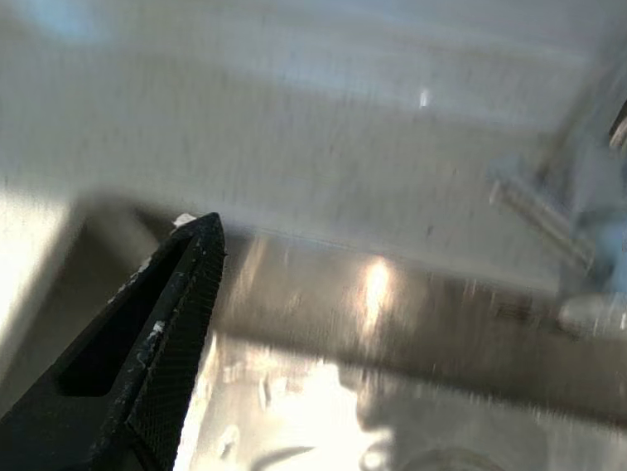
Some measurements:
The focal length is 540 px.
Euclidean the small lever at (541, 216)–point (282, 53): 19.1 cm
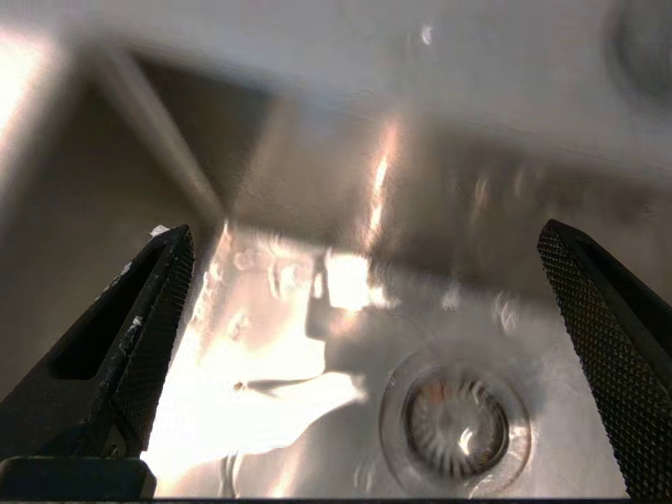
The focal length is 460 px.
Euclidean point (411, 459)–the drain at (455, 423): 4.7 cm
